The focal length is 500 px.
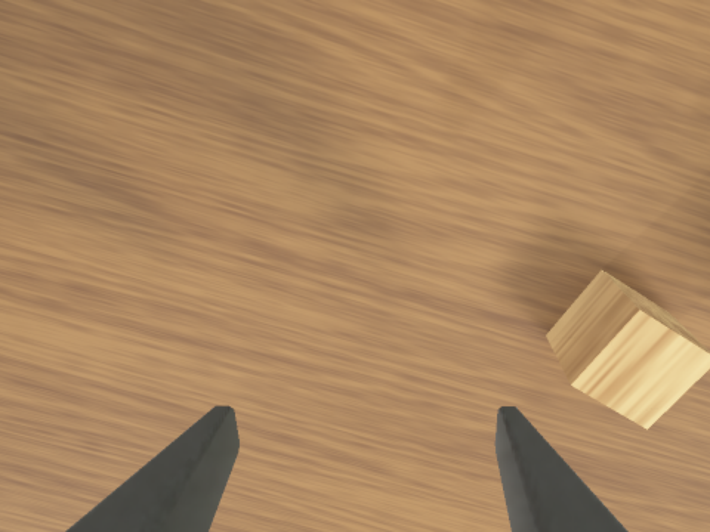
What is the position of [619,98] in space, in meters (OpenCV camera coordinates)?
(0.070, -0.045, 0.127)

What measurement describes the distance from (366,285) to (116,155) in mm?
81

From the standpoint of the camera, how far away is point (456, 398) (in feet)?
0.546

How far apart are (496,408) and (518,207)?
0.071 metres

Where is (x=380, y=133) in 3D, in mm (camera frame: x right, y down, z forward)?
(7, -37, 137)

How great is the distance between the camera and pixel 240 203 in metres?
0.149

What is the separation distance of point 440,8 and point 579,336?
9.6 cm

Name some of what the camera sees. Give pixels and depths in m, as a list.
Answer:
- cube [627,350]: 0.124 m

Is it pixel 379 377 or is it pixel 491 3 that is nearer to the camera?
pixel 491 3

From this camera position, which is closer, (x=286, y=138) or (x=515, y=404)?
(x=286, y=138)

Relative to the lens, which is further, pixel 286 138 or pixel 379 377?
pixel 379 377

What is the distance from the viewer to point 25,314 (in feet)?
0.562

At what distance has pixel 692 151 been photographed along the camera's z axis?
129 millimetres

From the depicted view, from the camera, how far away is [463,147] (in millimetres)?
136

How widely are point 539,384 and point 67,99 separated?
16.5cm

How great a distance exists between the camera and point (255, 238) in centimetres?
15.3

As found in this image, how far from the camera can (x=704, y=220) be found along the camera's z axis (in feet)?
0.444

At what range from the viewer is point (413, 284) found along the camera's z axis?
0.153 meters
